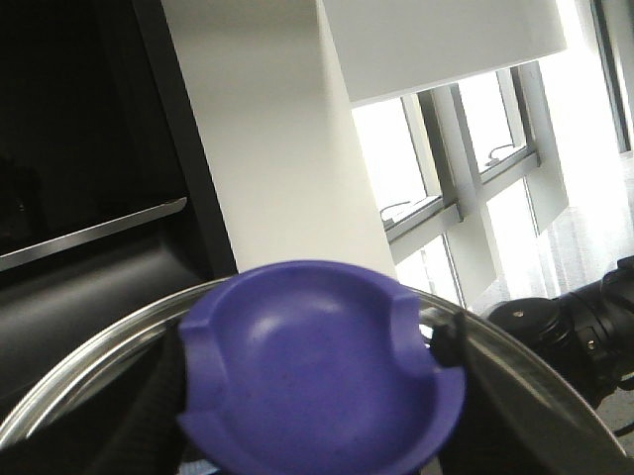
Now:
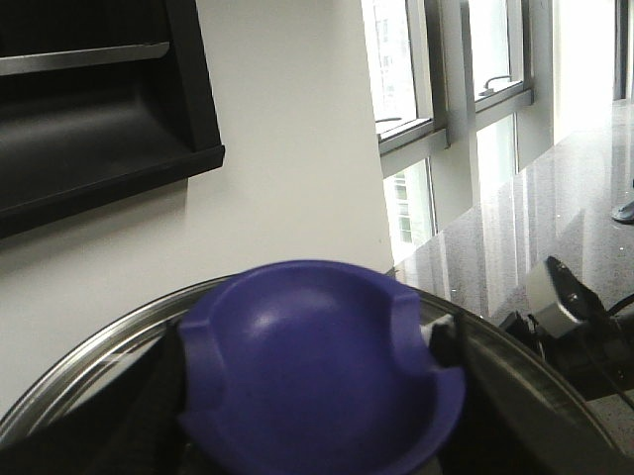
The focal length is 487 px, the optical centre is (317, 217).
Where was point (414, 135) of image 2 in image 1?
[426, 213]
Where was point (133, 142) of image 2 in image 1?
[160, 284]
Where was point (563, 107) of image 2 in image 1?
[570, 165]
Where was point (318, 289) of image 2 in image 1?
moved
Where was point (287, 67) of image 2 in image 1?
[292, 189]
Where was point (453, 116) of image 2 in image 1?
[461, 190]
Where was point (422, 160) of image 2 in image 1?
[438, 237]
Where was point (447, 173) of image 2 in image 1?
[465, 246]
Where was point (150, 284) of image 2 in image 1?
hidden
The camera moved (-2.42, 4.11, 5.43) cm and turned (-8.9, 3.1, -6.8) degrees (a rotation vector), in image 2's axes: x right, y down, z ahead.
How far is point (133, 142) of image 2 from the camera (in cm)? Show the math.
Same point in image 1: (160, 284)
Lens distortion: small
Without the rotation = (160, 284) rotated by (8.9, -3.1, 6.8) degrees = (129, 188)
Disparity in y = 188 - 142 = 46 px
Pixels from centre = 188 - 217 = -29 px
Depth = (focal length * move down - pixels from centre * move ahead) / disparity = (487 * 4.11 - (-29) * 5.43) / 46 = (2001.57 - (-157.47)) / 46 = 2159.04 / 46 = 46.9 cm
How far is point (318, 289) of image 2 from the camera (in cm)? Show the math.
Same point in image 1: it moved, so can't triangulate
Depth: about 12.7 cm
